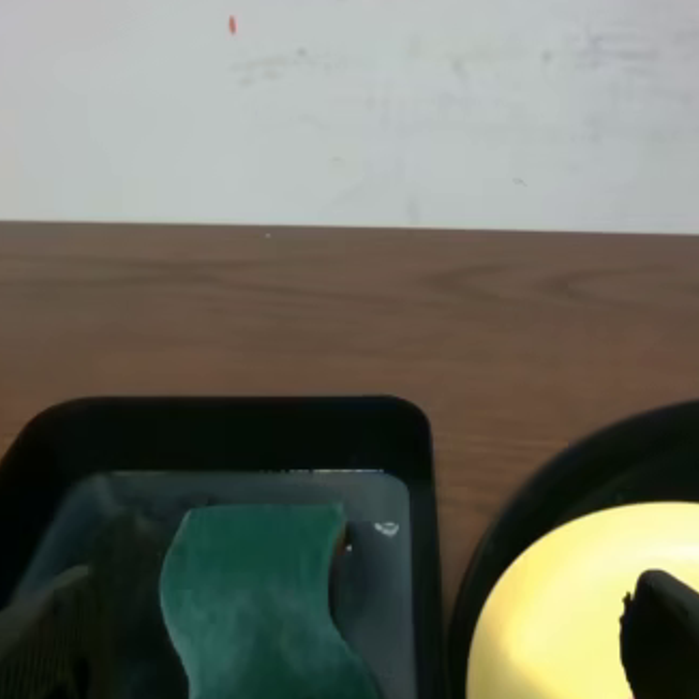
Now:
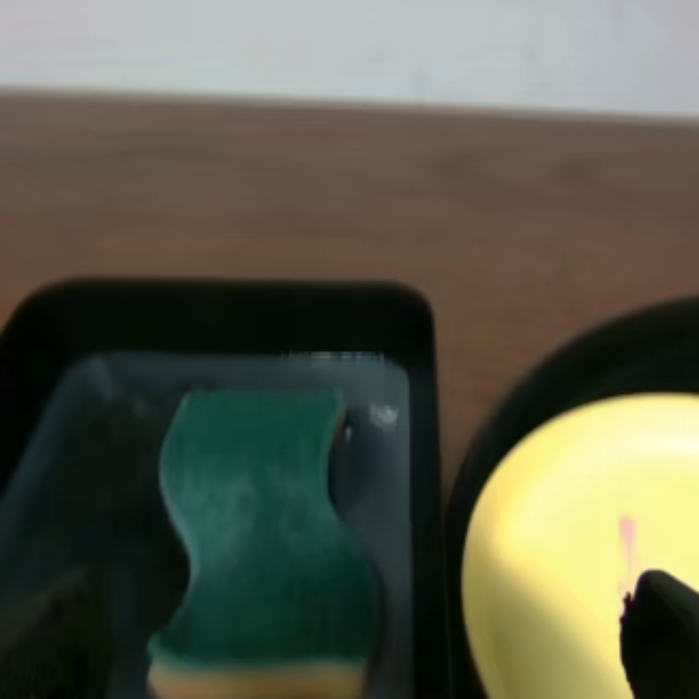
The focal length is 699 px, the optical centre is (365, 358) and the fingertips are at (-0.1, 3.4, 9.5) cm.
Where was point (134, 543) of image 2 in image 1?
[134, 662]
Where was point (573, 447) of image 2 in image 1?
[575, 556]
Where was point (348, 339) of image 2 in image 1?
[345, 453]
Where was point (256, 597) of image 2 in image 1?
out of view
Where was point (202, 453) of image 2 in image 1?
[203, 570]
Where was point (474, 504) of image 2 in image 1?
[478, 618]
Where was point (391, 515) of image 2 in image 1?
[393, 632]
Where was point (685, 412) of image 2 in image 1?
[685, 519]
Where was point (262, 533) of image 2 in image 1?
[262, 652]
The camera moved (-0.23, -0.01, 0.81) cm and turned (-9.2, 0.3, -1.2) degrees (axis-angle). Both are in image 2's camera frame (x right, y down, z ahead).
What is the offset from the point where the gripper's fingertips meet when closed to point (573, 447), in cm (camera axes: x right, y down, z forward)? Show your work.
In image 1: (575, 556)
Lens distortion: small
Without the rotation = (575, 556) rotated by (9.2, -0.3, 1.2) degrees = (561, 443)
Disparity in x = 561 - 573 = -12 px
Pixels from centre = 561 - 365 = 196 px
Depth = (focal length × move right - pixels from centre × move ahead) / disparity = (699 × (-0.23) - 196 × 0.81) / (-12) = (-160.77 - 158.76) / (-12) = -319.53 / (-12) = 26.6 cm
Right of the camera = (x - centre x) × depth / focal length = (573 - 365) × 26.6 / 699 = 7.9 cm
Down from the camera = (y - centre y) × depth / focal length = (447 - 358) × 26.6 / 699 = 3.4 cm
From the fingertips = (right, down, depth) - fingertips = (7.9, 3.4, 26.6) - (-0.1, 3.4, 9.5) = (8.0, 0.0, 17.1) cm
Is that point where the fingertips would close? no
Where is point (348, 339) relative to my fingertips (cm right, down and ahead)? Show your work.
In image 1: (345, 453)
Lens distortion: small
Without the rotation = (345, 453) rotated by (9.2, -0.3, 1.2) degrees = (341, 340)
Disparity in x = 341 - 348 = -7 px, too small to triangulate
Estimated depth ≈ 33.8 cm
Right of the camera = (x - centre x) × depth / focal length = (348 - 365) × 33.8 / 699 = -0.8 cm
Down from the camera = (y - centre y) × depth / focal length = (339 - 358) × 33.8 / 699 = -0.9 cm
From the fingertips = (right, down, depth) - fingertips = (-0.8, -0.9, 33.8) - (-0.1, 3.4, 9.5) = (-0.7, -4.3, 24.3) cm
Is that point where the fingertips would close? no
